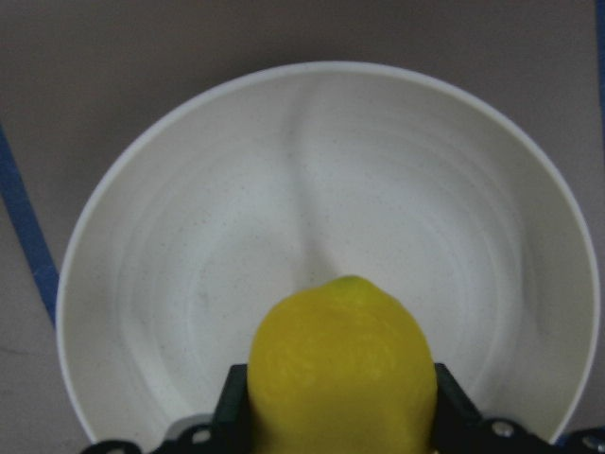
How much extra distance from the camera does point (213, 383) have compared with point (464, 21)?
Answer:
2.7cm
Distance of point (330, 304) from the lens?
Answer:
14.2cm
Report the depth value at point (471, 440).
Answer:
10.9cm
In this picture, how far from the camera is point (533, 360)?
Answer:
17.9cm
